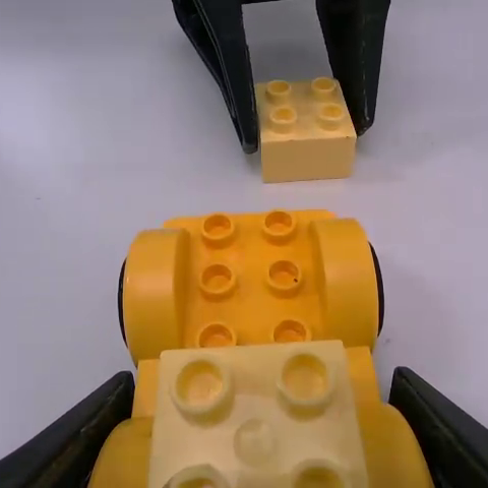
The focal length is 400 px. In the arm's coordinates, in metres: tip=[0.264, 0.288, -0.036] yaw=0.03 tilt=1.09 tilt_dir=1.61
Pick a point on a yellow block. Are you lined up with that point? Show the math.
Yellow block: pixel (212, 280)
Where the gripper would land, going straight down: (265, 394)
Error right in the image ≈ -0.012 m
Error up in the image ≈ 0.023 m
Image right, in the arm's axes = (cos(yaw), sin(yaw)) = (cos(0.03), sin(0.03)) = (1.000, 0.030)
Image up, in the arm's axes = (-sin(yaw), cos(yaw)) = (-0.030, 1.000)
Move = error right * image right + error up * image up = -0.012 * (1.000, 0.030) + 0.023 * (-0.030, 1.000) = (-0.013, 0.023) m
New position = tip + move = (0.264, 0.288) + (-0.013, 0.023) = (0.251, 0.311) m
Distance to move = sqrt((-0.013)^2 + 0.023^2) = 0.026 m
Lined up (within 0.02 m)? 0.026 >= 0.02, so no
